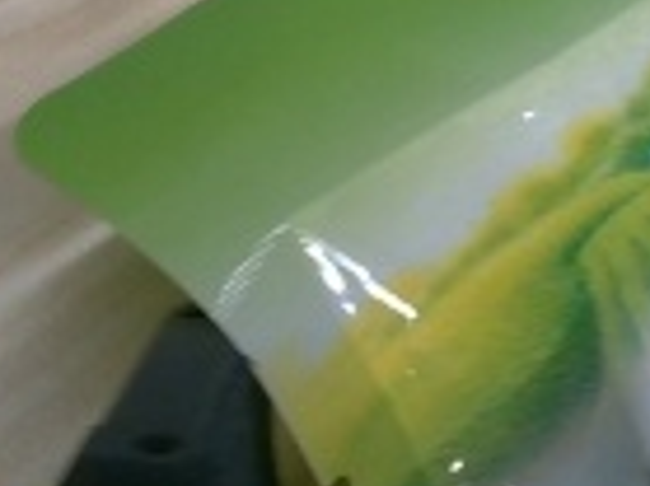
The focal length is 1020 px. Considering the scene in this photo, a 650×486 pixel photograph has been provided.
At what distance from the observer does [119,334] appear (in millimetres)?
124

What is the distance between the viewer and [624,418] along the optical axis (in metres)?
0.107

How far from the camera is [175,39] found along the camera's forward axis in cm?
12.4

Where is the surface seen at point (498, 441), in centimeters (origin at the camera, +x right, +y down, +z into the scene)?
(1.7, 2.0, 9.9)

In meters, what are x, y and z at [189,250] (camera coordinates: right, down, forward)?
(-0.012, 0.001, 0.096)

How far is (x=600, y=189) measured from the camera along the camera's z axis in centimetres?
11.2

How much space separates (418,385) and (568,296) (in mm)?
21

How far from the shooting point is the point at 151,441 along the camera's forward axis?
0.253 feet

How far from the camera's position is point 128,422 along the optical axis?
0.079m

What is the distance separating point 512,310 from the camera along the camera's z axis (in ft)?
0.337

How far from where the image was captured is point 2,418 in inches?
4.60

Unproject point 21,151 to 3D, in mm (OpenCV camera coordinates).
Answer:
(-36, -10, 125)

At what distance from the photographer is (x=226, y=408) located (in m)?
0.083
